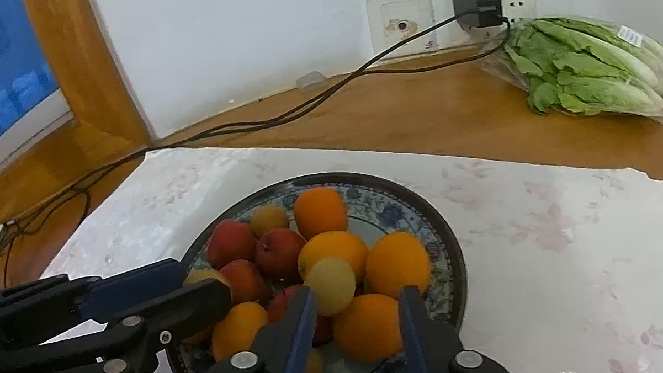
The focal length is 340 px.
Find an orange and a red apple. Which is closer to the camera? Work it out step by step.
Orange: at (399, 262), depth ≈ 15.5 cm
Red apple: at (231, 242), depth ≈ 18.8 cm
Comparison: 15.5 < 18.8
Closer to the camera: orange
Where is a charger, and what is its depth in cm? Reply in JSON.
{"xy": [476, 8], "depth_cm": 33.0}
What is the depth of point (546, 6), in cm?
40.4
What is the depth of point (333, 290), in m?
0.145
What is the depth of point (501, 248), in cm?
19.0
